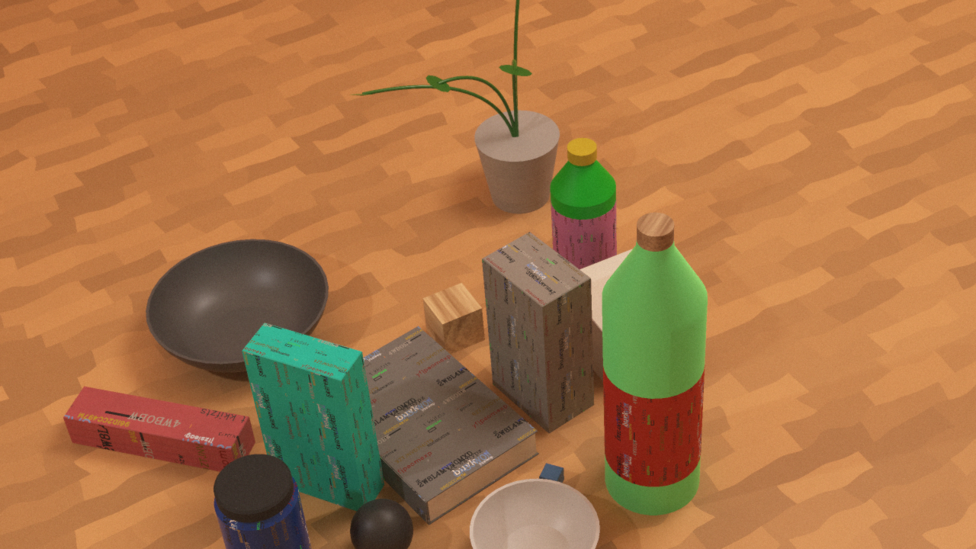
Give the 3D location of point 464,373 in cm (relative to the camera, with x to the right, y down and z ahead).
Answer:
(-2.3, 9.7, 149.8)

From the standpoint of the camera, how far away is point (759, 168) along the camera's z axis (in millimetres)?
1761

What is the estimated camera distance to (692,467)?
1.374 meters

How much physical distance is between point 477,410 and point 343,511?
0.522 ft

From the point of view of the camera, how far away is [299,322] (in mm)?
1602

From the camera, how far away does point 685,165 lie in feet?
5.822

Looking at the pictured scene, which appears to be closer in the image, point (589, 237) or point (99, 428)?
point (99, 428)

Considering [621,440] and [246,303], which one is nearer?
[621,440]

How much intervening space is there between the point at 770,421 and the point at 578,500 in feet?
0.733

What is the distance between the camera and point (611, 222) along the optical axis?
1579 millimetres

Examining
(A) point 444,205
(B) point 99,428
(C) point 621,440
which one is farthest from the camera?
(A) point 444,205

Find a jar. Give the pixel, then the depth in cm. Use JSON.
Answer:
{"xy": [259, 505], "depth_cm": 128.2}

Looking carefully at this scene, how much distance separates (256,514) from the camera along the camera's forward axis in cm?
127.9

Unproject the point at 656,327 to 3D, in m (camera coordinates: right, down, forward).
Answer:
(0.137, 0.043, 1.238)

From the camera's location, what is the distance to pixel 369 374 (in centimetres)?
150.5

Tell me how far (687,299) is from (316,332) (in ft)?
1.643

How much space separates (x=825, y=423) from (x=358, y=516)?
1.506ft

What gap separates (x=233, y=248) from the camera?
1.643 meters
